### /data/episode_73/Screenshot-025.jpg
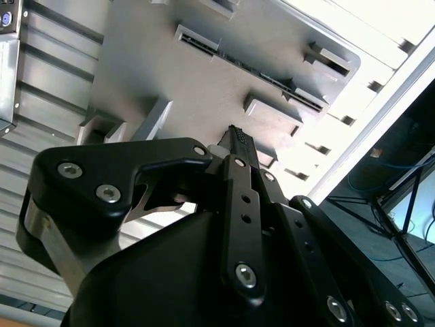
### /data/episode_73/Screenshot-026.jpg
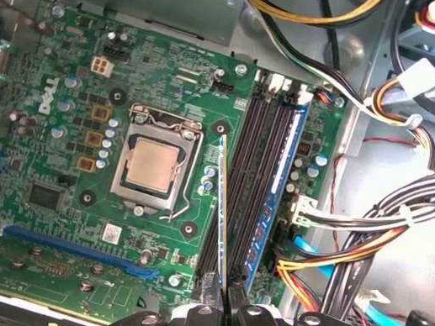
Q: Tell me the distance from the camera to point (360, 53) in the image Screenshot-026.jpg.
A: About 0.248 metres
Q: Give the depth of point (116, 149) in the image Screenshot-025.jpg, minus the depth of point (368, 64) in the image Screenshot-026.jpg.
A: -0.155 metres
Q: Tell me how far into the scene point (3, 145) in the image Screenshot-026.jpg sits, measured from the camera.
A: About 0.226 metres
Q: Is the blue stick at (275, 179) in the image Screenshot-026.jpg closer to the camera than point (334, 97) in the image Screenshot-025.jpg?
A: Yes
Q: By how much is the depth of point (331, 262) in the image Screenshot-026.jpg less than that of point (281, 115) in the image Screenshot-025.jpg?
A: 0.058 metres
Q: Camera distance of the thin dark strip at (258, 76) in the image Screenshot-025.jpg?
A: About 0.238 metres
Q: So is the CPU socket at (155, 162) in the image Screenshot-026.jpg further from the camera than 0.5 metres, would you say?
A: No
